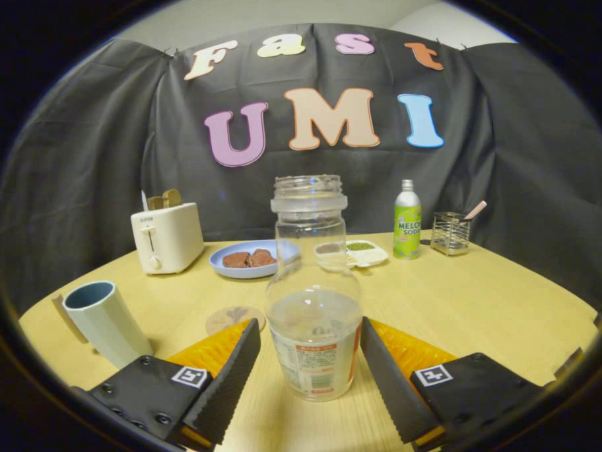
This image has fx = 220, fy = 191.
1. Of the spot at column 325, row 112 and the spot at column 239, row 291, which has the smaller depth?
spot at column 239, row 291
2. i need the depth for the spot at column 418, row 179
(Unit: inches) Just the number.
28.9
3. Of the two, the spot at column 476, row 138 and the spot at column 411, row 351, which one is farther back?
spot at column 476, row 138
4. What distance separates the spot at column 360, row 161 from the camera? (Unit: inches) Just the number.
30.4
